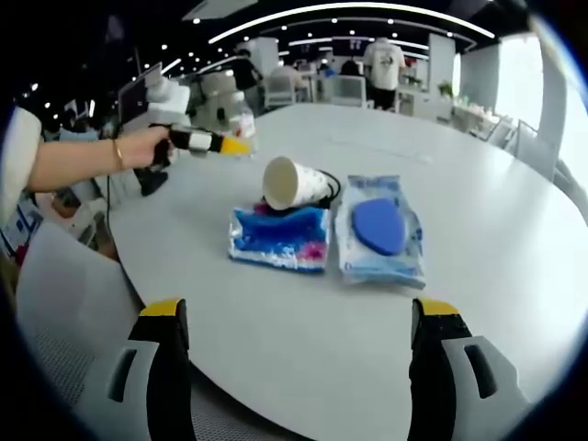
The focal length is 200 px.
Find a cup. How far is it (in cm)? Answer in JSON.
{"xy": [294, 183], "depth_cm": 24.3}
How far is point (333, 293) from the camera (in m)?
0.201
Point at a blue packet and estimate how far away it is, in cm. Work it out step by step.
Location: (278, 238)
Edges: (228, 235), (328, 240)
Size in the image = √((328 - 228)² + (240 - 235)²) = 100 px
Physical size ≈ 13.1 cm
Distance = focal length × physical size / size in the image = 200 × 13.1 / 100 = 26.2 cm
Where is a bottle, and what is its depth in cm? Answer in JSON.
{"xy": [242, 116], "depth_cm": 40.1}
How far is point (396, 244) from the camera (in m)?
0.228
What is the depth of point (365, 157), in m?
0.435
